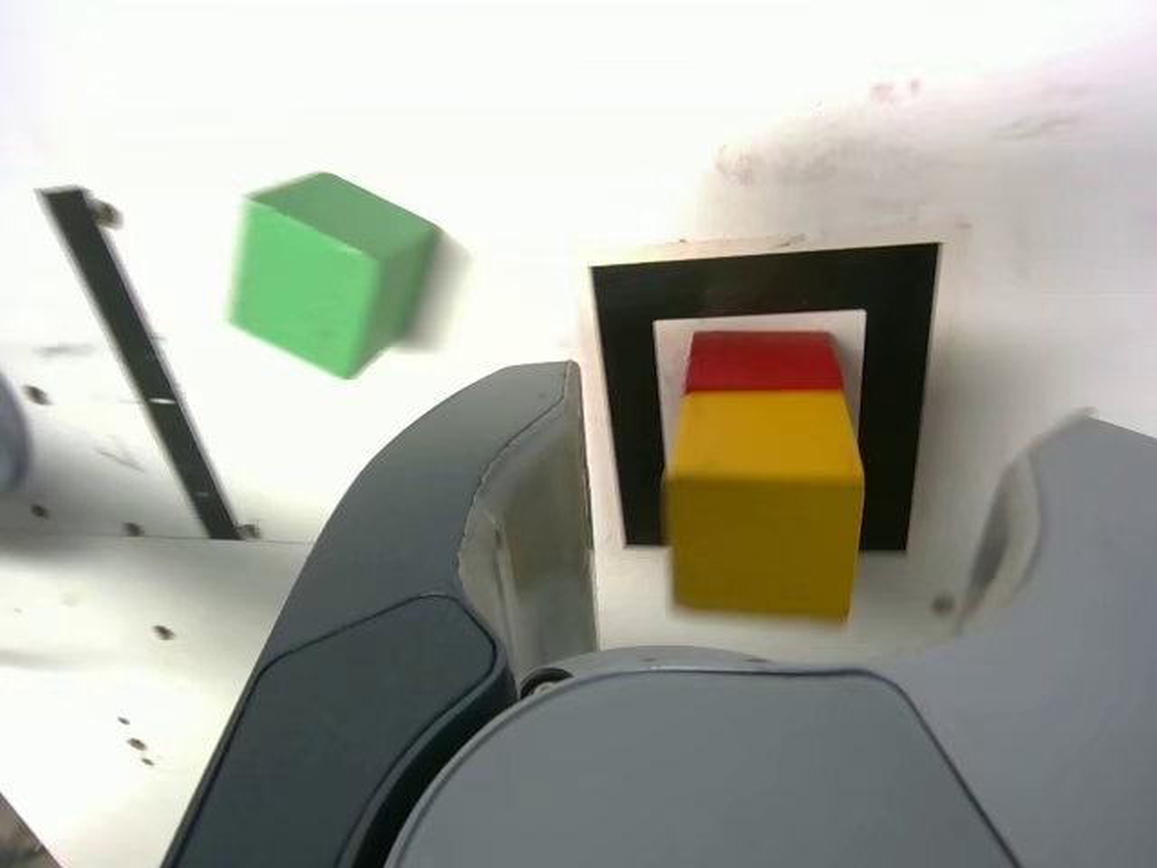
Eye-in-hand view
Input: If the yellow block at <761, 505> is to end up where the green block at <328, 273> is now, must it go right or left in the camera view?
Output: left
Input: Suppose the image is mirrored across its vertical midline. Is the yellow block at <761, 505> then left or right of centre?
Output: left
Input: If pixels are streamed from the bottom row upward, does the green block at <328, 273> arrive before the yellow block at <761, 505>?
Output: no
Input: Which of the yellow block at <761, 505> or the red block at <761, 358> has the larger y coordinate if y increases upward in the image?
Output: the red block
